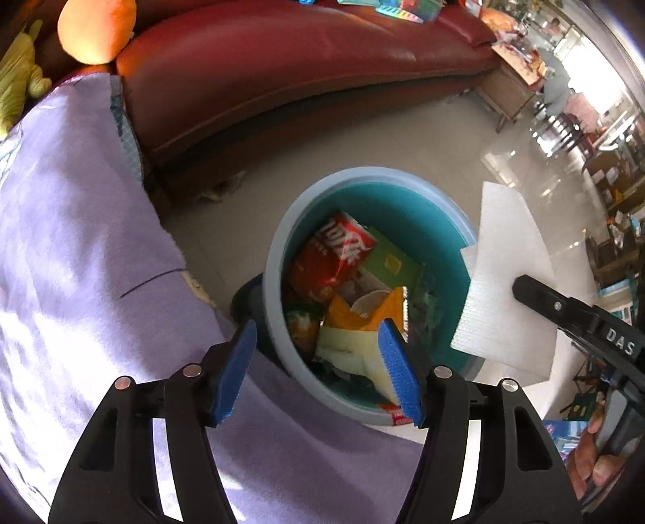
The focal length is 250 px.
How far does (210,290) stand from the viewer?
0.565 m

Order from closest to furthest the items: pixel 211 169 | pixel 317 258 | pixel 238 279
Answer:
pixel 317 258, pixel 211 169, pixel 238 279

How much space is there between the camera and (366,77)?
1.505 feet

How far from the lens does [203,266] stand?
22.84 inches

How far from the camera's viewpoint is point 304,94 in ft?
1.371

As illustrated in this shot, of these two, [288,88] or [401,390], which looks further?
[288,88]

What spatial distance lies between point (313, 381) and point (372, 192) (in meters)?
0.181

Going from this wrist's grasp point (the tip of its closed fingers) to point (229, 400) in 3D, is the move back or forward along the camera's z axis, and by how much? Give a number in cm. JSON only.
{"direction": "back", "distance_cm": 6.0}

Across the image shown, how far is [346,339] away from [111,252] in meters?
0.193

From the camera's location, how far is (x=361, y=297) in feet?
0.944

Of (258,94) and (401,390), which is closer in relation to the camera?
(401,390)

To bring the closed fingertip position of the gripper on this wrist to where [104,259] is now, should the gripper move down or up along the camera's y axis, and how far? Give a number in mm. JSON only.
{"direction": "up", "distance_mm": 36}

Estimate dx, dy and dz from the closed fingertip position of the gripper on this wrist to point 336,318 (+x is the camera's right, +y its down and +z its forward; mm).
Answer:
(22, 21, 111)

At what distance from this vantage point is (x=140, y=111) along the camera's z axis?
9.74 inches

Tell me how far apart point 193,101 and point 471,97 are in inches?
73.67

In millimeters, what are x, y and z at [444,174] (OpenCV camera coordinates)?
(516, -349, 846)

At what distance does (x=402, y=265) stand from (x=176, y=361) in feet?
0.868

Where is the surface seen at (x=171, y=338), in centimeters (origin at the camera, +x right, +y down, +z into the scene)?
(-7.1, 3.8, 10.3)

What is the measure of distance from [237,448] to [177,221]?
0.647m

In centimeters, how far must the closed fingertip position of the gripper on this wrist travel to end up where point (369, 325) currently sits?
8.9

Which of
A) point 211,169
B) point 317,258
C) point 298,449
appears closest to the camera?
point 298,449

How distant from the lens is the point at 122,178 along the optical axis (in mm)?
145

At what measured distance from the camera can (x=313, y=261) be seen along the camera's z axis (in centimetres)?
24.6

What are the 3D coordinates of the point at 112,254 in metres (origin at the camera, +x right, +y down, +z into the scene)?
(-0.111, -0.004, 0.101)

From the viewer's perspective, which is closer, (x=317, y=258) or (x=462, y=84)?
(x=317, y=258)

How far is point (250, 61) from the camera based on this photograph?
0.998 feet

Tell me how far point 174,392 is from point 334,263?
19.0 centimetres
